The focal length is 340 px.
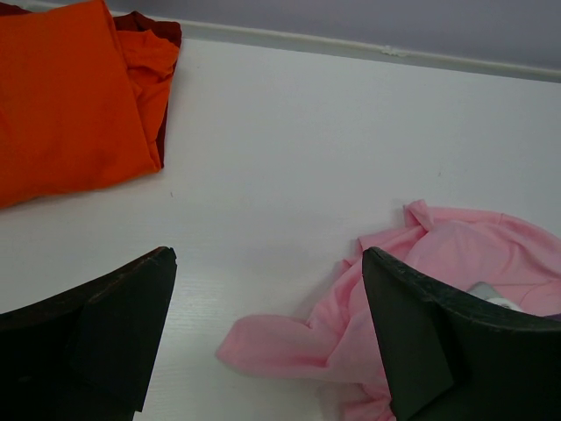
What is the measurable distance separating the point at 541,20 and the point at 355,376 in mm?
578

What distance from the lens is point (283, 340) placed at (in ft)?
1.180

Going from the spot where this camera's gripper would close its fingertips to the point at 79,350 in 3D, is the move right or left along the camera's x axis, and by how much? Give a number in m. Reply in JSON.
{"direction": "left", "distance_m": 0.042}

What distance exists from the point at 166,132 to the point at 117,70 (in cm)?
8.8

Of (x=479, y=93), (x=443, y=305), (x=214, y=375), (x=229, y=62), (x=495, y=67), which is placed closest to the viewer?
(x=443, y=305)

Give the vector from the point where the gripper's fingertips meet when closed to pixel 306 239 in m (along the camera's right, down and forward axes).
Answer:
(0.034, 0.013, 0.269)

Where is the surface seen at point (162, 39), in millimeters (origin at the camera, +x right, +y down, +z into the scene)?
(-148, -217, 419)

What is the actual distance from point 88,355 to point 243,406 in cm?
31.1

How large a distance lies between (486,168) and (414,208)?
0.479 feet

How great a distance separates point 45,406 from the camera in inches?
2.80

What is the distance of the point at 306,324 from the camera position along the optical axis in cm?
36.9

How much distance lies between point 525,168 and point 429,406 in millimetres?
552

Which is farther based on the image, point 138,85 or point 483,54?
point 483,54

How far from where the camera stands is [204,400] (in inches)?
13.57

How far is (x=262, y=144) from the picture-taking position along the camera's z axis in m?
0.452

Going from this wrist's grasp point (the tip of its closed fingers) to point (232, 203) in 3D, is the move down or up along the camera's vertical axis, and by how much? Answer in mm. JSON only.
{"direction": "up", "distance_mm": 31}

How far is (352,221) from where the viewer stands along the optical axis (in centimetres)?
43.7

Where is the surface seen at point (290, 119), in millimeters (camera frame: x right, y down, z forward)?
(10, -132, 471)

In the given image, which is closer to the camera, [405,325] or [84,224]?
[405,325]

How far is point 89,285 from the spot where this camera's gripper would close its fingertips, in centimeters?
7.2

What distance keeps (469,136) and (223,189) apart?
1.235 ft

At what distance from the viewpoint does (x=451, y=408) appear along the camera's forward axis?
77mm

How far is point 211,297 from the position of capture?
37.9 centimetres

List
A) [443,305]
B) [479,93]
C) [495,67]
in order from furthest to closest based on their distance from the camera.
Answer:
[495,67] > [479,93] > [443,305]

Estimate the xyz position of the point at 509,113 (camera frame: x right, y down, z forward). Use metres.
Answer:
(0.363, -0.163, 0.542)

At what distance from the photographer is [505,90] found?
55.8cm

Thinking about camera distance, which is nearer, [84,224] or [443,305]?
[443,305]
